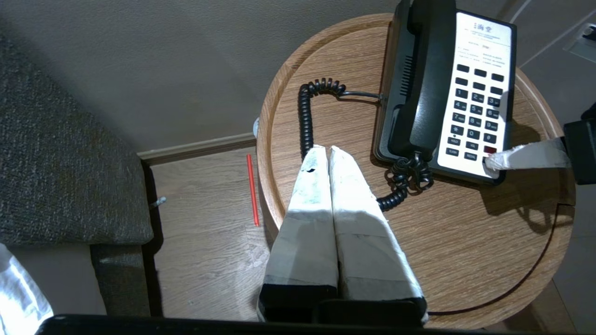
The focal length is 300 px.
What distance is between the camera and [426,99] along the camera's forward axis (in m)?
0.311

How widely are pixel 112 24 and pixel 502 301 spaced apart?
623 millimetres

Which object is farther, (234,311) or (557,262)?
(234,311)

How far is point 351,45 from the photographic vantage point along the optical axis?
403 millimetres

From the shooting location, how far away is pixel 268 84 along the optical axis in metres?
0.689

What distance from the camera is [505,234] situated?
0.349m

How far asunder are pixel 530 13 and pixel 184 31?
2.315 feet

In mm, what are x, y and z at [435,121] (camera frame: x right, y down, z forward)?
(143, -53, 312)

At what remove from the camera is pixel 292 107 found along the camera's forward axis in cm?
36.7

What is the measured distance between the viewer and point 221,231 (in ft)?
2.951

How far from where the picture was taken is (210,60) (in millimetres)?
561

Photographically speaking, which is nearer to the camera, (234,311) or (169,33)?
(169,33)

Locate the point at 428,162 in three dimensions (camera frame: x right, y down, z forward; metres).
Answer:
(0.145, -0.012, 0.331)

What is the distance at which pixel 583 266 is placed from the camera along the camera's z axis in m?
0.845

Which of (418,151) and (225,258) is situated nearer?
(418,151)

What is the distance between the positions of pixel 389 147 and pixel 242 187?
69.2cm

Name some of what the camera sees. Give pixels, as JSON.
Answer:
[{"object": "red stick", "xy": [252, 189]}]

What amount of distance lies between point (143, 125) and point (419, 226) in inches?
25.96
